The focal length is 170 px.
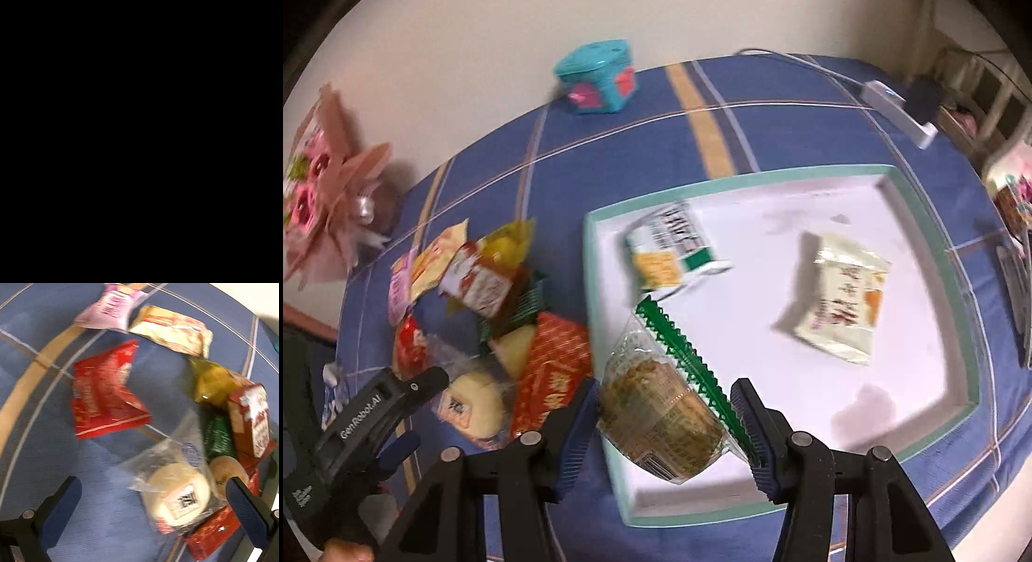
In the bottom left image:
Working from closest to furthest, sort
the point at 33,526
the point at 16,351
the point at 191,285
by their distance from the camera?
the point at 33,526 → the point at 16,351 → the point at 191,285

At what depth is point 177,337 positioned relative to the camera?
178mm

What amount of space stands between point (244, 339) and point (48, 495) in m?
0.366

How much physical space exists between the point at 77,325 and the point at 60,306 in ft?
0.253

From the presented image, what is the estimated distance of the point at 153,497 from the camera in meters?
0.122

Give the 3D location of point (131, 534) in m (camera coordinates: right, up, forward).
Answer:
(-0.010, -0.108, 0.140)

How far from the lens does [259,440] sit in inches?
5.19

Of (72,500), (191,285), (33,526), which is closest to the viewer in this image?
(33,526)

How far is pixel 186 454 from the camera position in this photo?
4.62 inches

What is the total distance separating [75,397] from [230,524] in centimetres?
19.9

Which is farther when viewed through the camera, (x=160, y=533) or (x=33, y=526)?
(x=160, y=533)

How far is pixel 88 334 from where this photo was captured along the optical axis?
0.611 ft

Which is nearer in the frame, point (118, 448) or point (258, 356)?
point (118, 448)

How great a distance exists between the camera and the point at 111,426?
142mm

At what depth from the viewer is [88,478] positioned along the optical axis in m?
0.148

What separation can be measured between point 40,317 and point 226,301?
0.357 metres

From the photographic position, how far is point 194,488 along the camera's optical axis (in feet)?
0.381

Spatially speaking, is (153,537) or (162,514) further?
(153,537)

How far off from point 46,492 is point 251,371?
31.3 centimetres

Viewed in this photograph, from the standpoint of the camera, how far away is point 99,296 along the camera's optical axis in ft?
0.682

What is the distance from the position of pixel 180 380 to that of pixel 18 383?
0.620 feet

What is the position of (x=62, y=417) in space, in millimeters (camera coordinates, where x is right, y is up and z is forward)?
(-77, 6, 158)

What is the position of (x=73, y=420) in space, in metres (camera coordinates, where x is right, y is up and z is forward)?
(-0.065, 0.002, 0.159)
